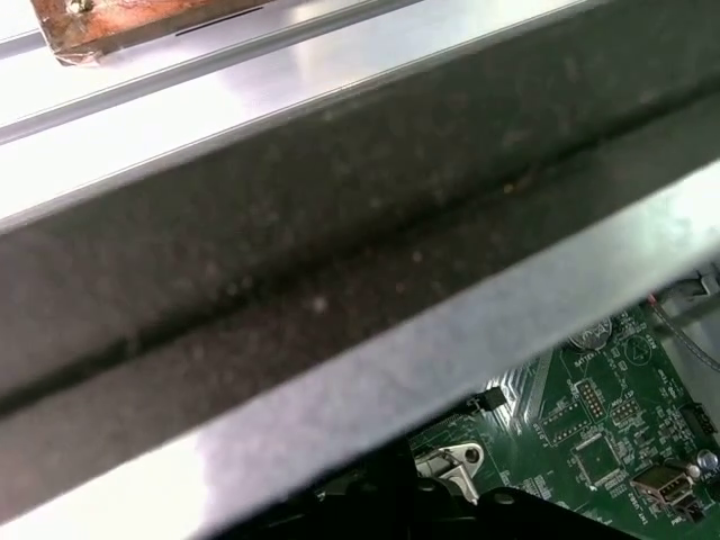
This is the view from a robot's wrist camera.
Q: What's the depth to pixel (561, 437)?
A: 17.5 centimetres
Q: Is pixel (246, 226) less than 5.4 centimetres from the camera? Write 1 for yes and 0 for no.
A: 1
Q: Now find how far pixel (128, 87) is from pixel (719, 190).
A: 23.0 centimetres
